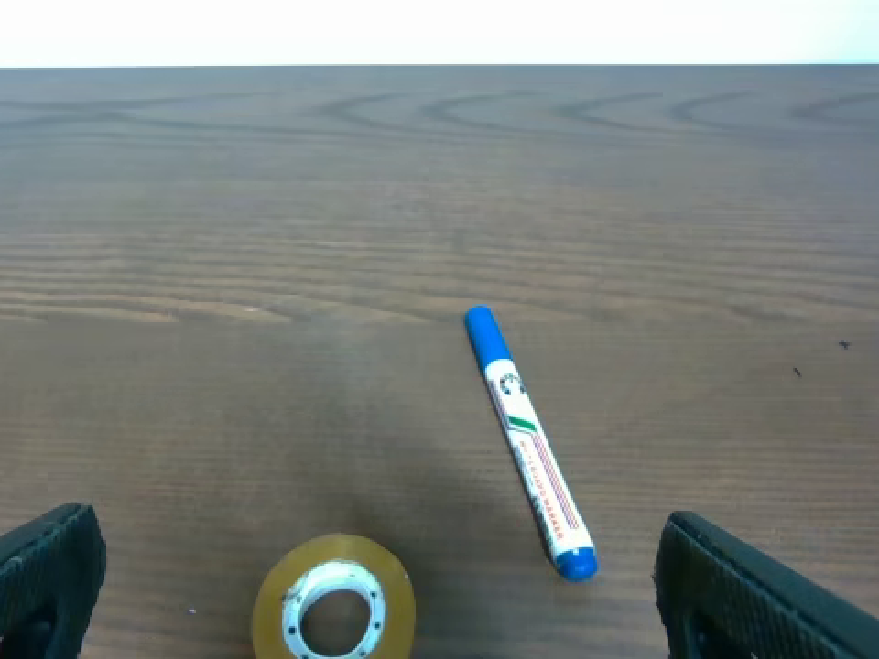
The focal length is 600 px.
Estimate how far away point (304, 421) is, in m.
0.279
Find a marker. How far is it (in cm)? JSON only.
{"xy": [566, 539], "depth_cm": 22.4}
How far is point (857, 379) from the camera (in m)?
0.292
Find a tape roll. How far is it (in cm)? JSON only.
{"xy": [336, 564], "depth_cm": 21.5}
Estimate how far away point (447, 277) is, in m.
0.349
